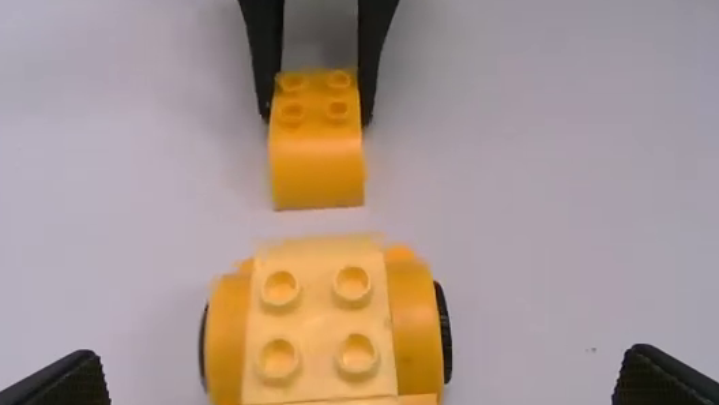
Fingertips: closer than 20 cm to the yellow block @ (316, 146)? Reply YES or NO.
YES

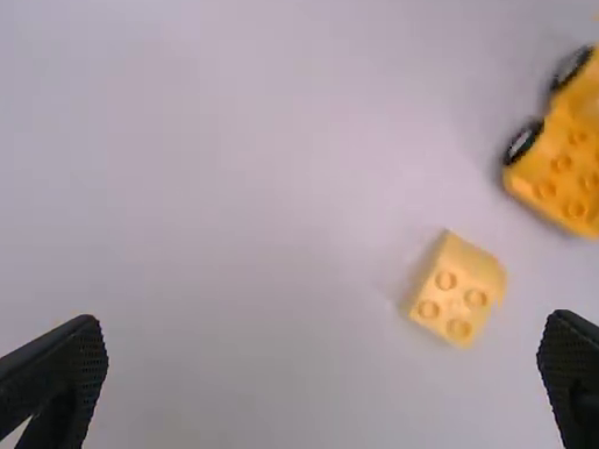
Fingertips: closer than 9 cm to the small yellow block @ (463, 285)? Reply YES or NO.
NO

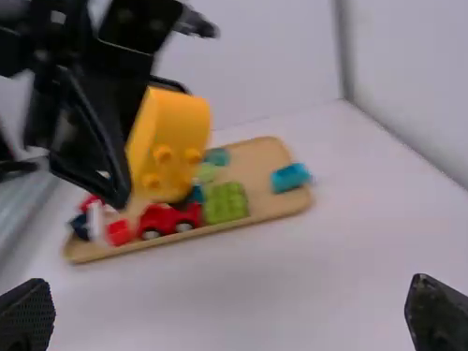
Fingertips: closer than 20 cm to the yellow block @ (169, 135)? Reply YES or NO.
YES

